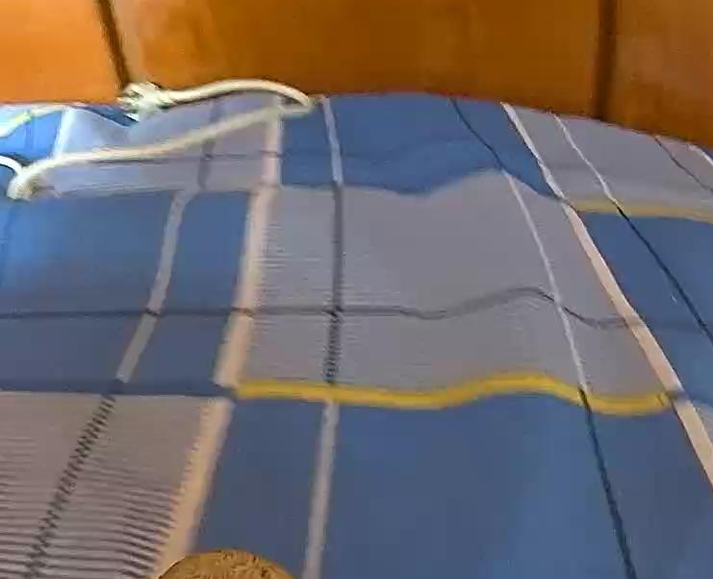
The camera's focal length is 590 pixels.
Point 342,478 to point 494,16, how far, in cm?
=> About 40.1 centimeters
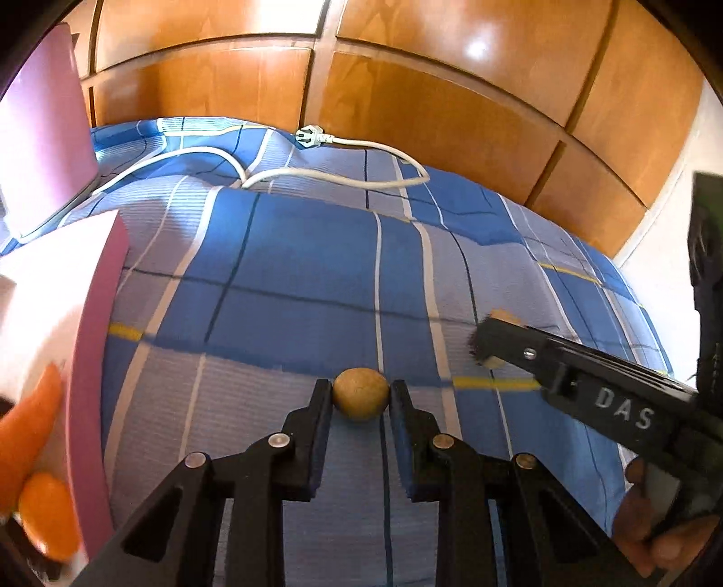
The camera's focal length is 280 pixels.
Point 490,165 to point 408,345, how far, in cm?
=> About 35.7 centimeters
